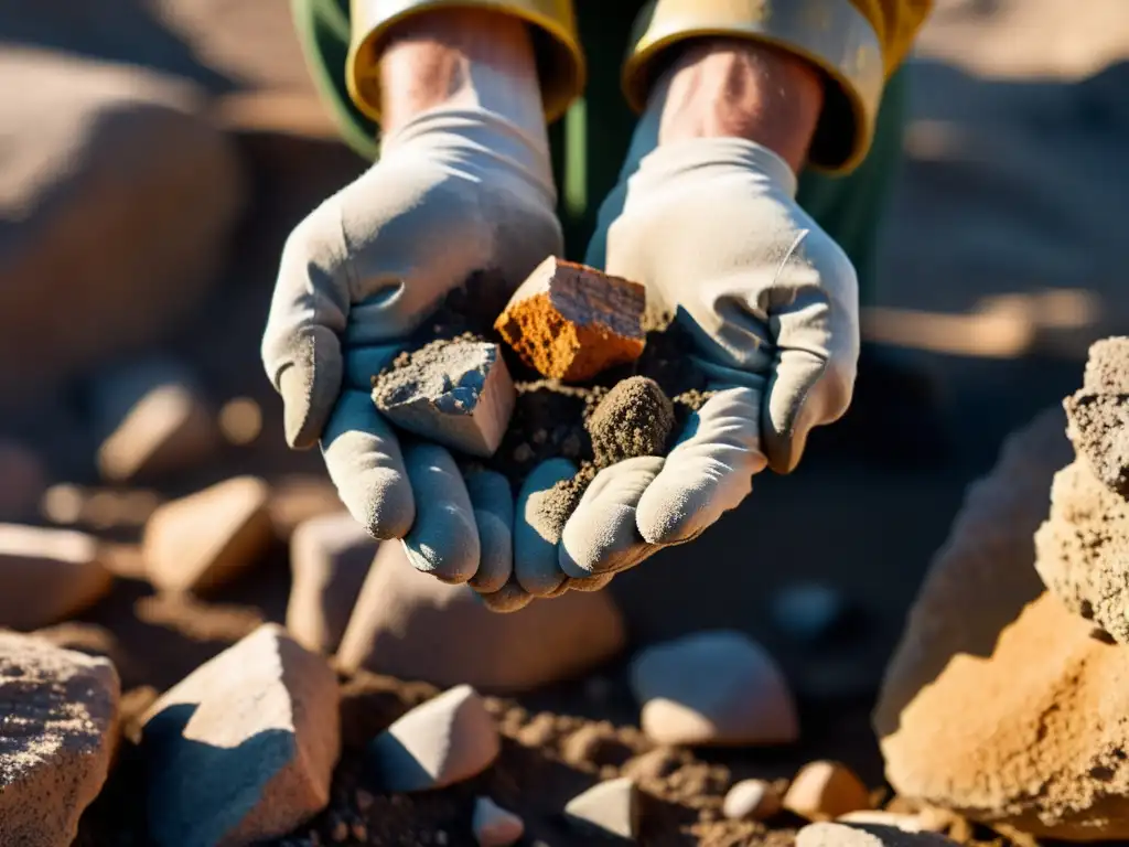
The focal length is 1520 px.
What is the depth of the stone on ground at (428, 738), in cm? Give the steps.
Edge pixels: (379, 776), (493, 716)
Physical size ≈ 4.8 cm
Size in pixels = √((493 − 379)² + (776 − 716)²) = 129 px
Distance = focal length × physical size / size in pixels = 1520 × 4.8 / 129 = 56.6 cm
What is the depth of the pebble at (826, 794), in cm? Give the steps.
Edge pixels: (782, 802), (870, 802)
Physical size ≈ 3.4 cm
Size in pixels = 870 − 782 = 88 px
Distance = focal length × physical size / size in pixels = 1520 × 3.4 / 88 = 58.7 cm
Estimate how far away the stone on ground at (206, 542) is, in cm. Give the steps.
Edge pixels: (142, 563), (270, 513)
Physical size ≈ 6.6 cm
Size in pixels = √((270 − 142)² + (563 − 513)²) = 137 px
Distance = focal length × physical size / size in pixels = 1520 × 6.6 / 137 = 73.2 cm
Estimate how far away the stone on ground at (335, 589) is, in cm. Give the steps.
Edge pixels: (347, 513), (297, 639)
Physical size ≈ 6.1 cm
Size in pixels = √((347 − 297)² + (639 − 513)²) = 136 px
Distance = focal length × physical size / size in pixels = 1520 × 6.1 / 136 = 68.2 cm
